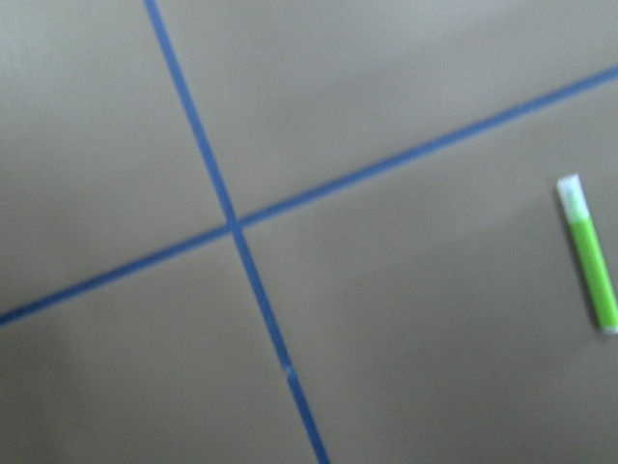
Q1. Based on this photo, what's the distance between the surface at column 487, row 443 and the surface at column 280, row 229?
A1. My estimate is 256 millimetres.

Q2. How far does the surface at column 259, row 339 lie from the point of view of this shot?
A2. That's 394 millimetres.

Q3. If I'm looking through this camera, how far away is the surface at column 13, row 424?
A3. It's about 402 millimetres away.

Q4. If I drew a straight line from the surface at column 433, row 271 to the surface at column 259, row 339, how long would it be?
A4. About 163 millimetres apart.

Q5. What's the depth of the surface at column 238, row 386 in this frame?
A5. Depth: 394 millimetres.

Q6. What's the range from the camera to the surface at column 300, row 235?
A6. Maybe 393 millimetres.

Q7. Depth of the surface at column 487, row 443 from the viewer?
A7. Around 385 millimetres.

